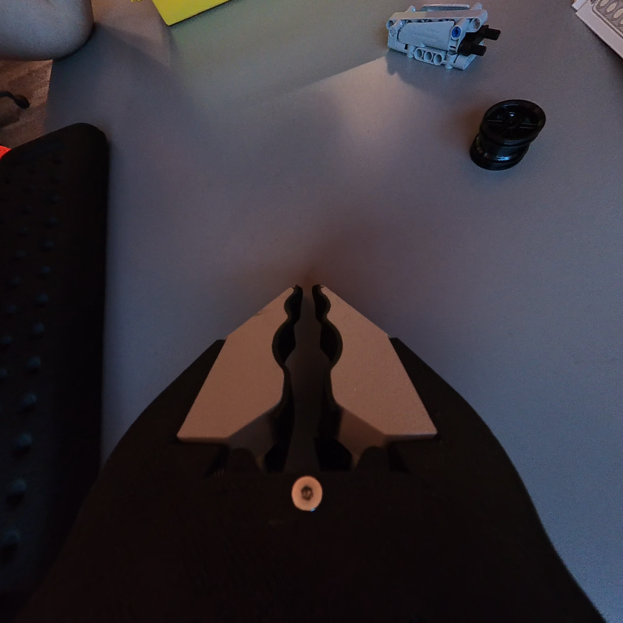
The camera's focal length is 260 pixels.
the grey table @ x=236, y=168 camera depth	201 millimeters
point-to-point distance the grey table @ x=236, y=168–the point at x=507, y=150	178 millimeters
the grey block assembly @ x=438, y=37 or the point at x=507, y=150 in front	the point at x=507, y=150
